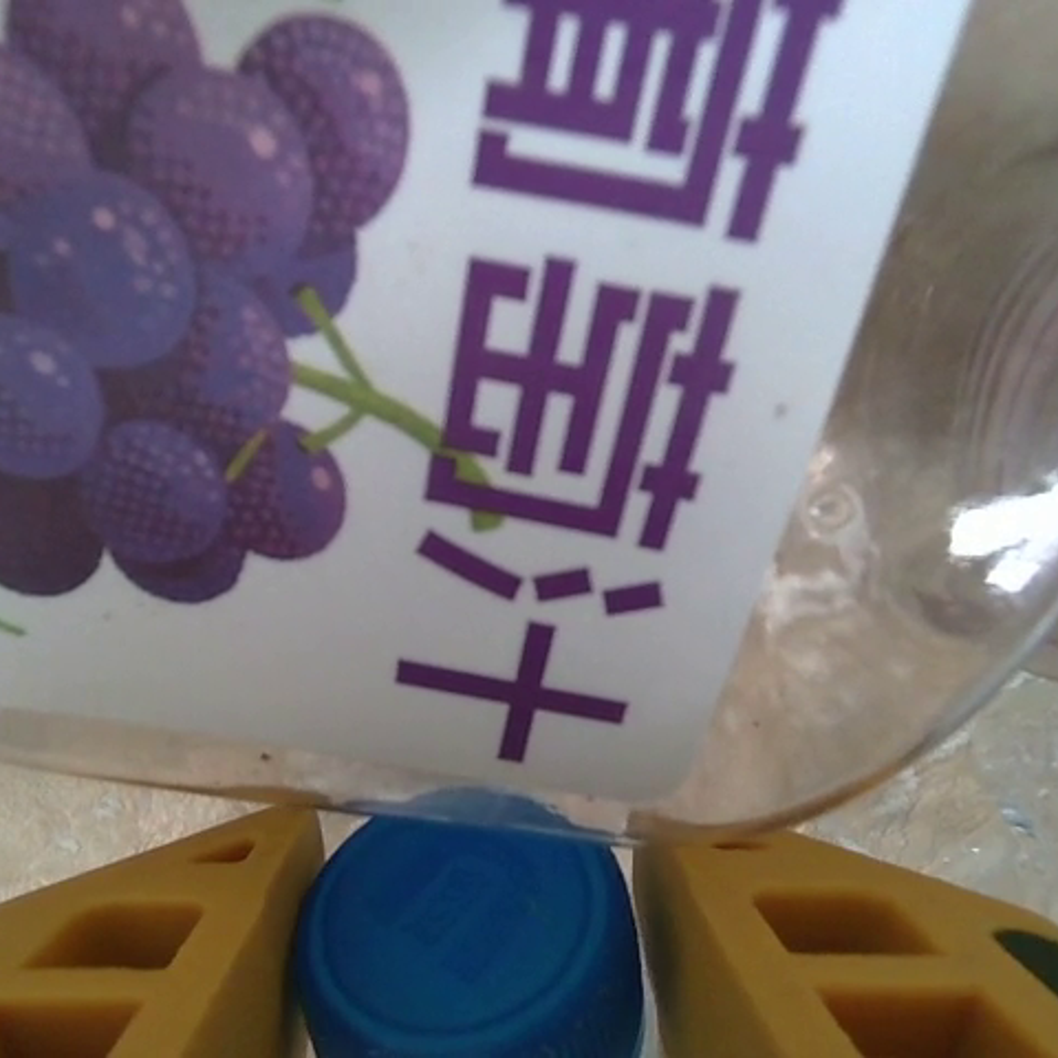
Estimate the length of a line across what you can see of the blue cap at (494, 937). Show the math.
True size ≈ 3.1 cm
Endpoints: (296, 937), (638, 937)
Size in the image = 638 − 296 = 342 px
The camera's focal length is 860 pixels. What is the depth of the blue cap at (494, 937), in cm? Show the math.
Distance = focal length × true size ÷ size in the image = 860 × 3.1 ÷ 342 = 7.8 cm
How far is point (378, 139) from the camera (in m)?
0.038
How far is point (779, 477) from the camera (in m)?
0.043
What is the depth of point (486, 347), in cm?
4.1
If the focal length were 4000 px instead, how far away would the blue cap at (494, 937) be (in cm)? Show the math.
Distance = focal length × true size ÷ size in the image = 4000 × 3.1 ÷ 342 = 36.3 cm
